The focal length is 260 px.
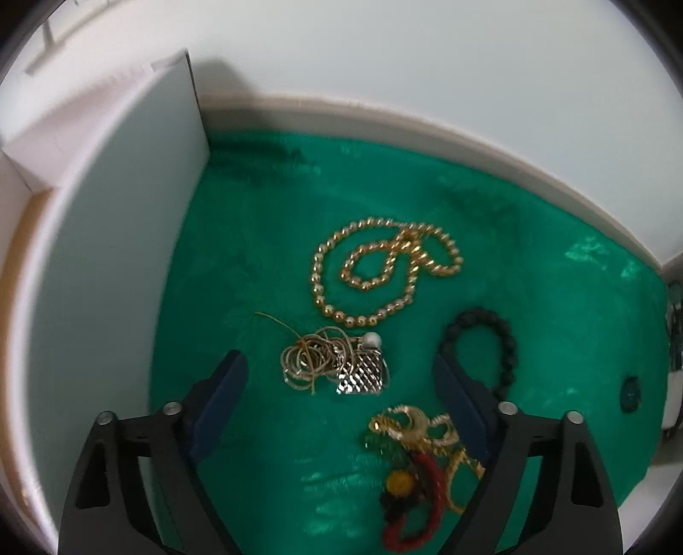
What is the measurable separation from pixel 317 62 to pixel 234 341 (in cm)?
18.8

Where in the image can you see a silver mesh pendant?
(345,370)

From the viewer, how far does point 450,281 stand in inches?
6.85

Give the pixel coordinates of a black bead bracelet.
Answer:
(491, 342)

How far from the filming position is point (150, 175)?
0.11 meters

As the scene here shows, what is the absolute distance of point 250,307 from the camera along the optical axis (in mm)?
150

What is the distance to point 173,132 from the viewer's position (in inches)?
4.75

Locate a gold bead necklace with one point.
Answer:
(384, 273)

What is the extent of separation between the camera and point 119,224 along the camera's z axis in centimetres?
9.1

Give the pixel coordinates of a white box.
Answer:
(106, 222)

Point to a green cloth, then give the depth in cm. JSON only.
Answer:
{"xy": [534, 299], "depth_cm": 18.1}

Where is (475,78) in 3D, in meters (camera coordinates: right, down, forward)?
(0.096, -0.143, 0.124)

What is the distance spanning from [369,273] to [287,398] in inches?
3.60

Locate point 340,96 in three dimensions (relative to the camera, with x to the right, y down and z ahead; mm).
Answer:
(1, -135, 158)

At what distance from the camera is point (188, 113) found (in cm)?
13.0

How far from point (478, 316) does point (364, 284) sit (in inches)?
3.30

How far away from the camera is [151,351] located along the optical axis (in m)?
0.13

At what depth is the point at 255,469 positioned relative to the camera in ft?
0.39

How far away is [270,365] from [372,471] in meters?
0.09

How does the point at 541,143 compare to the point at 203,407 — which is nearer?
the point at 203,407

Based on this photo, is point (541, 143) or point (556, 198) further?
point (556, 198)

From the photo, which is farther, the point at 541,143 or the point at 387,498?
the point at 541,143
